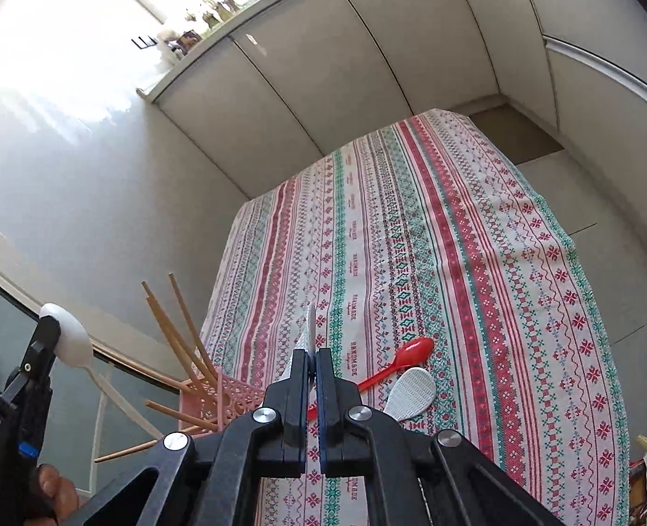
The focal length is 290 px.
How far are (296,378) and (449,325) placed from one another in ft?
0.781

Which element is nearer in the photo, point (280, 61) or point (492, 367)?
point (492, 367)

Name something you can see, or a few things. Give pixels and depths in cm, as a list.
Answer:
- tablecloth (460, 250): 33.3 cm
- white rice paddle (410, 392): 26.2 cm
- red spoon (396, 360): 28.9 cm
- pink perforated basket (231, 397): 27.6 cm

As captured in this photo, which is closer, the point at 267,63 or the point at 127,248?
the point at 127,248

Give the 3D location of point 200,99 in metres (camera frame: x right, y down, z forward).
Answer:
(-0.457, -0.634, 0.892)

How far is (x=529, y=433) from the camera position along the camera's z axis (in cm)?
17.6

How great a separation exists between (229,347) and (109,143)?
75.1cm

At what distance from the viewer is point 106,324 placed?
41.6 centimetres

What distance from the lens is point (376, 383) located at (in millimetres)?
290

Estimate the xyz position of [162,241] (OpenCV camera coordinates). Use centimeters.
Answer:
(-47.7, -7.0, 76.1)

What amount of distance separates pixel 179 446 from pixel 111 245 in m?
0.742

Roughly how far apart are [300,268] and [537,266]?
1.156ft

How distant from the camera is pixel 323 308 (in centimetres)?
39.4

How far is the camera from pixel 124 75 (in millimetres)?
737

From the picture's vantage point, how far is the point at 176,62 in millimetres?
1021

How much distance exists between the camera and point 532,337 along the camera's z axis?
22.4 centimetres

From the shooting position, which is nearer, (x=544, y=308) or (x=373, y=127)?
(x=544, y=308)

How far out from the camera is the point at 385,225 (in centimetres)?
42.7
